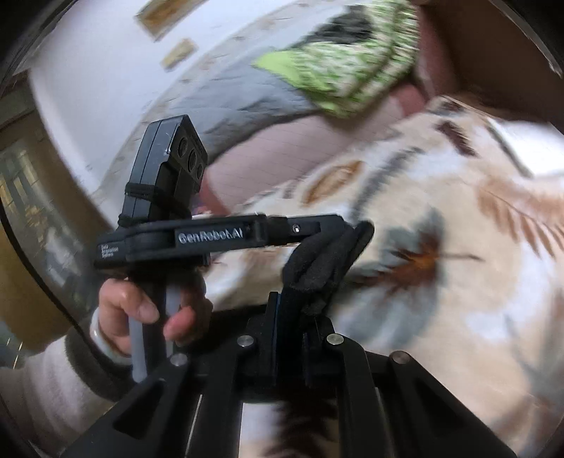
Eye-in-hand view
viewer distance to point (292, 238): 14 centimetres
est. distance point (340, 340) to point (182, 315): 11 centimetres
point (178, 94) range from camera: 70 centimetres
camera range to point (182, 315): 13 centimetres
